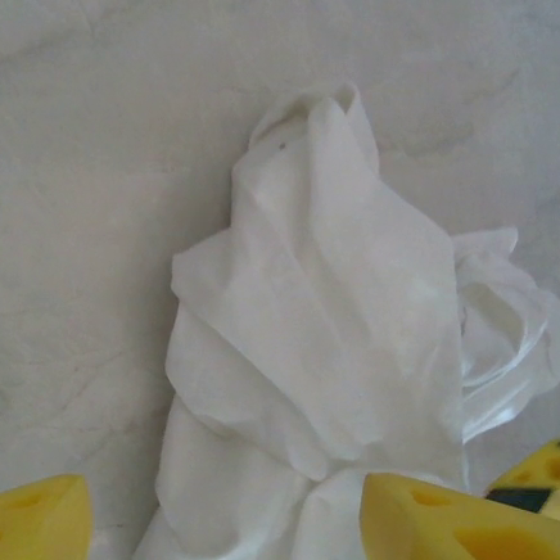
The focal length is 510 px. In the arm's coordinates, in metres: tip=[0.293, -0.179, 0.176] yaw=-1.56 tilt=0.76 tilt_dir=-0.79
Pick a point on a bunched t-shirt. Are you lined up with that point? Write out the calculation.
Bunched t-shirt: at (330, 321)
Spot straight below the gripper: (25, 404)
Gap right in the image ~ 0.106 m
Gap up in the image ~ 0.035 m
Image right, in the arm's axes = (cos(yaw), sin(yaw)) = (cos(-1.56), sin(-1.56)) = (0.011, -1.000)
Image up, in the arm's axes = (-sin(yaw), cos(yaw)) = (1.000, 0.011)
Move = gap right * image right + gap up * image up = 0.106 * (0.011, -1.000) + 0.035 * (1.000, 0.011) = (0.036, -0.106) m
New position = tip + move = (0.293, -0.179) + (0.036, -0.106) = (0.329, -0.285) m
Distance to move = sqrt(0.036**2 + (-0.106)**2) = 0.112 m
Lined up (within 0.02 m)? 0.112 >= 0.02, so no
